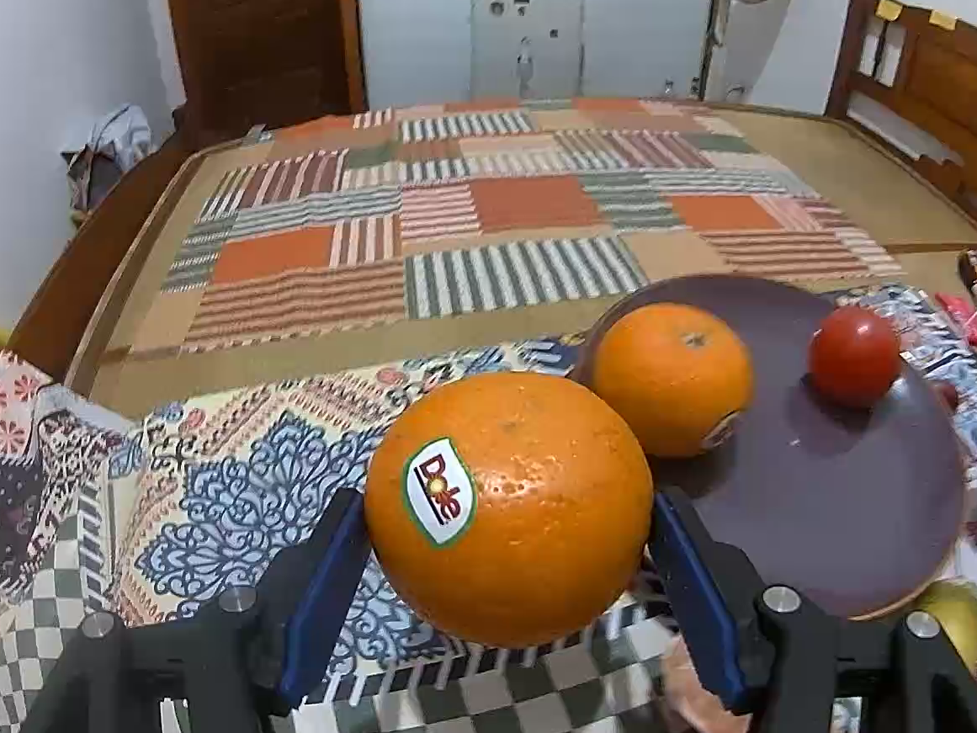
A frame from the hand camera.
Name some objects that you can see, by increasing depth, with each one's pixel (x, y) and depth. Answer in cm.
1. dark round plate: [856, 512], 17.7 cm
2. red tomato: [854, 360], 19.7 cm
3. patchwork mat: [416, 214], 72.9 cm

